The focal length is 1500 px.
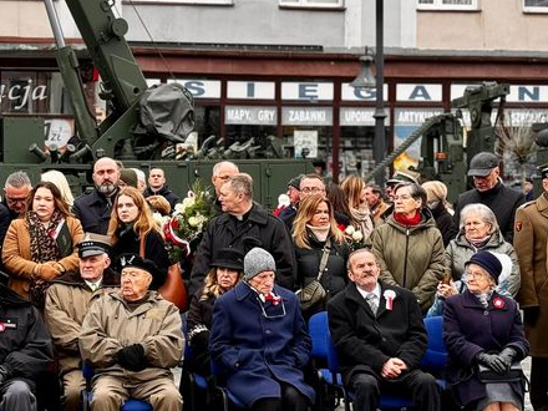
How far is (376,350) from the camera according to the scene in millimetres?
10407

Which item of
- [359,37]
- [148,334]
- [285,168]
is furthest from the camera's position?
[359,37]

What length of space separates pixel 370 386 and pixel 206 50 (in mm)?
21702

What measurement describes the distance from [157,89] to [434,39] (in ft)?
44.7

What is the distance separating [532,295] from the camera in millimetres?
12261

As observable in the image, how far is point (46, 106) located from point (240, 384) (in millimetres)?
20084

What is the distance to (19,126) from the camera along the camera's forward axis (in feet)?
62.4

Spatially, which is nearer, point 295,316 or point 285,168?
point 295,316

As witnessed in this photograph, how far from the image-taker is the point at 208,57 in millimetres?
31372

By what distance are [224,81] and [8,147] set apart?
13.2 meters

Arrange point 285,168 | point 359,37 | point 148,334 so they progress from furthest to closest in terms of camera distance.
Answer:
1. point 359,37
2. point 285,168
3. point 148,334

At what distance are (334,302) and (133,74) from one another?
10.7 meters

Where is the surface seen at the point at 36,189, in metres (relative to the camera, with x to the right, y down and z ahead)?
(-1.78, -0.12, 11.23)

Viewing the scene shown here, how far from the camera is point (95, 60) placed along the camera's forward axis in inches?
811

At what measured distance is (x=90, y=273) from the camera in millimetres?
10645

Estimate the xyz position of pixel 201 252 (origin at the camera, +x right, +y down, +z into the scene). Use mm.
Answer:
(-550, 353, 11304)

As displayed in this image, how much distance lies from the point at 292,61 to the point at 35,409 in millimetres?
22718

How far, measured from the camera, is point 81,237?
1115cm

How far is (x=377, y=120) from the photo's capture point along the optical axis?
82.9ft

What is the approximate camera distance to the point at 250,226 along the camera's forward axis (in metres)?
11.3

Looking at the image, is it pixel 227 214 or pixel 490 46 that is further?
pixel 490 46

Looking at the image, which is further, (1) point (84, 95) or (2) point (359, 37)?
(2) point (359, 37)

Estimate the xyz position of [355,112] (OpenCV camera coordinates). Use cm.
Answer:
(176, -200, 3246)
